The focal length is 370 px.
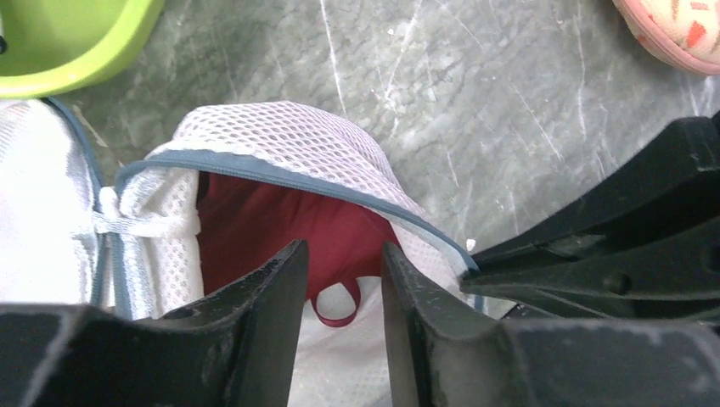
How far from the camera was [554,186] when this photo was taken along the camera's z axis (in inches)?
12.87

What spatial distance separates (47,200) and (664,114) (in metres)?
0.521

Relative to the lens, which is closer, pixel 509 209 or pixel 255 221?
pixel 255 221

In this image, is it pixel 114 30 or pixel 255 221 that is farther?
pixel 255 221

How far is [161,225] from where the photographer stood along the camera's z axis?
13.7cm

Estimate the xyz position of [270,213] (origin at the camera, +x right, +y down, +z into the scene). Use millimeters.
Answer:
(-57, 5, 237)

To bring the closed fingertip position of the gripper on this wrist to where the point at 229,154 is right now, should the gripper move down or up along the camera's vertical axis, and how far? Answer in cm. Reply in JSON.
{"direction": "up", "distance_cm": 3.4}

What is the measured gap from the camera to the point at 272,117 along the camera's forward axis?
0.143 meters

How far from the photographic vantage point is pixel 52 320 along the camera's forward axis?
0.110ft

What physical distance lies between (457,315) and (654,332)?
44 millimetres

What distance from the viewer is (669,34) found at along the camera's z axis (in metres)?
0.290

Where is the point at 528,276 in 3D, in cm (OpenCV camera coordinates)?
(7.7, 3.2, 16.7)

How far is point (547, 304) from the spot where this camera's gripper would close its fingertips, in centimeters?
10.8

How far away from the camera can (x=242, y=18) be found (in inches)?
9.81

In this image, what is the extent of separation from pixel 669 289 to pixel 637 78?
1.049ft

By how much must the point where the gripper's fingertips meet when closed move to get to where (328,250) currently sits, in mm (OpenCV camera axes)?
(-14, 12, 93)

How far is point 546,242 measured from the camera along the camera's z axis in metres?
0.163

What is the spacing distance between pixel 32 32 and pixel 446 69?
0.274m

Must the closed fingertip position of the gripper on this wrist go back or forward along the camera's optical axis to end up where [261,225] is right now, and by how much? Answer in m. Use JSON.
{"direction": "forward", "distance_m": 0.087}

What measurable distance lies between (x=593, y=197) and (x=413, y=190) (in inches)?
5.90

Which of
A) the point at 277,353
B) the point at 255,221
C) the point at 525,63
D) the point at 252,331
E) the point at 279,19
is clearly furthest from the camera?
the point at 525,63

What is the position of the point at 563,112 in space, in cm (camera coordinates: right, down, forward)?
(18.3, -8.4, 32.6)

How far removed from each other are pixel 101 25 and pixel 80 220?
12.2 centimetres

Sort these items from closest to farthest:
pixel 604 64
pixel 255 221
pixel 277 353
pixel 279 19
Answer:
pixel 277 353
pixel 255 221
pixel 279 19
pixel 604 64

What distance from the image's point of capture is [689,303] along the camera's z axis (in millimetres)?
124

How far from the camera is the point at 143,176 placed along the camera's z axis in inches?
5.07

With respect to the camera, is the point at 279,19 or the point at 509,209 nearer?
the point at 279,19
